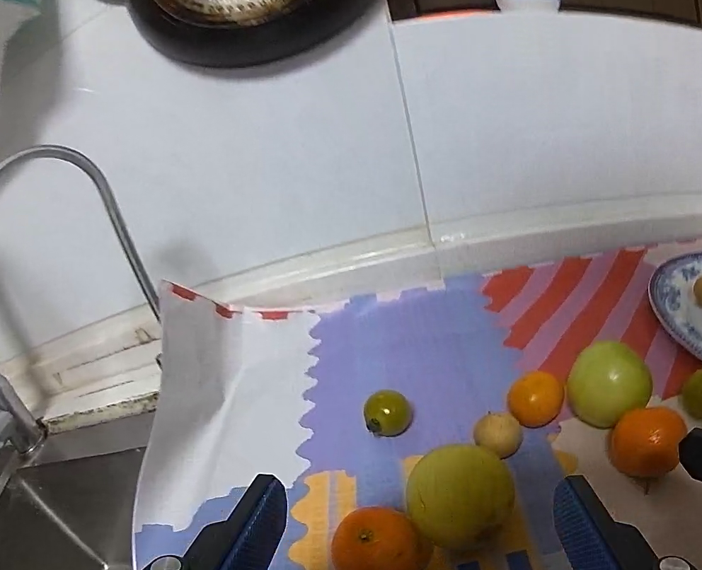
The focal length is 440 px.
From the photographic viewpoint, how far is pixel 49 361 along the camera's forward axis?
0.445 meters

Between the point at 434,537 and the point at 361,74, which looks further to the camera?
the point at 361,74

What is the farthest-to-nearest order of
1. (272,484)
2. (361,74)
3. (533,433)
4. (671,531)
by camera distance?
(361,74)
(533,433)
(671,531)
(272,484)

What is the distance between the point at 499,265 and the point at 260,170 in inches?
9.05

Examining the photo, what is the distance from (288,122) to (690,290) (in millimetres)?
369

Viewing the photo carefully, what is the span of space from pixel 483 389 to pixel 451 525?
127mm

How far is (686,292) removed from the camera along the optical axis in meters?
0.288

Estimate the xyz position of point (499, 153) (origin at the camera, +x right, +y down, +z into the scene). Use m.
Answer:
(0.125, -0.120, 0.355)

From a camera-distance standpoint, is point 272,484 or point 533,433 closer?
point 272,484

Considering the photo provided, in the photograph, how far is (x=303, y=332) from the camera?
0.385 meters

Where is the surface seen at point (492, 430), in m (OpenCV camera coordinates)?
(0.073, 0.075, 0.208)

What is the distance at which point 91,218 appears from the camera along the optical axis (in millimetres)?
380

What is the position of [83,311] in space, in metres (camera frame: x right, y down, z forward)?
(-0.304, 0.014, 0.425)

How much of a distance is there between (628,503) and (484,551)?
0.254ft

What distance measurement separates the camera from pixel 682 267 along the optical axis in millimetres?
315

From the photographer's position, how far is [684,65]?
0.294 meters

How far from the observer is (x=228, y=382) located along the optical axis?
0.352 meters

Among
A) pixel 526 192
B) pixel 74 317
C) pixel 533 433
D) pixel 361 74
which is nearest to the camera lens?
pixel 533 433

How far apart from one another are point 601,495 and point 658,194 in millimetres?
335

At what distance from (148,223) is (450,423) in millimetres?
324

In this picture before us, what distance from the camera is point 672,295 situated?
28.5 cm

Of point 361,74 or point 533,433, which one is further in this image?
point 361,74

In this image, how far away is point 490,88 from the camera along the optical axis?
0.330 meters
